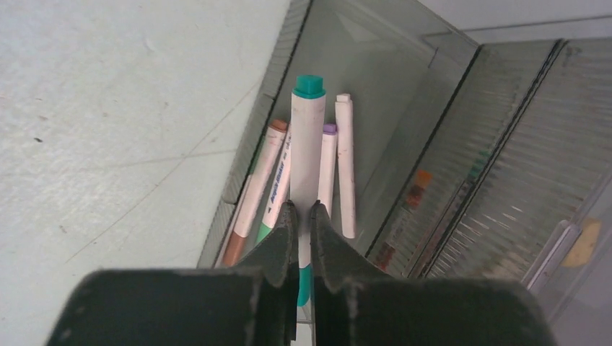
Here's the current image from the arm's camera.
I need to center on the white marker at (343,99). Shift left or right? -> right
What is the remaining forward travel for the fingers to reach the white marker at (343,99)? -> ~106 millimeters
